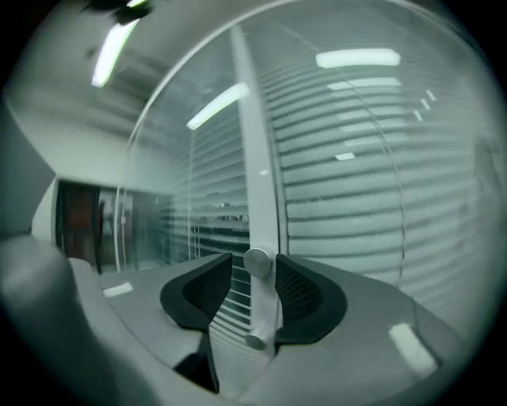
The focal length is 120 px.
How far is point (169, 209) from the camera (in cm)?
28.4
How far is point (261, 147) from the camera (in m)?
0.135
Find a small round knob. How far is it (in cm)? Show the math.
Location: (257, 261)
Edges: (247, 250), (268, 275)
Size in pixels = sqrt((268 - 247)^2 + (275 - 250)^2) = 33 px
True size ≈ 3.1 cm
Depth = focal length * true size / size in pixels = 120 * 3.1 / 33 = 11.3 cm
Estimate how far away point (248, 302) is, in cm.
15.0
